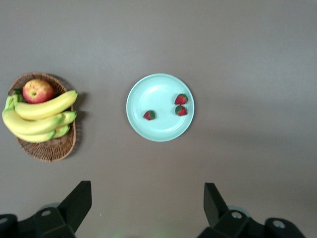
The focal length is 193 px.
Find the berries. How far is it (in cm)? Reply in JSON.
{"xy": [149, 115], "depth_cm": 55.6}
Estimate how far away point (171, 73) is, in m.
0.56
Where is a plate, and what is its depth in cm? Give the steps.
Location: (158, 129)
Endpoints: (126, 107), (195, 107)
Apparent size = 195 − 126 = 69 px
Real size ≈ 20.0 cm
Distance = focal length × real size ÷ apparent size = 193 × 20.0 ÷ 69 = 55.9 cm
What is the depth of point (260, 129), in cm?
57.8
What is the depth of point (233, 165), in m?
0.61
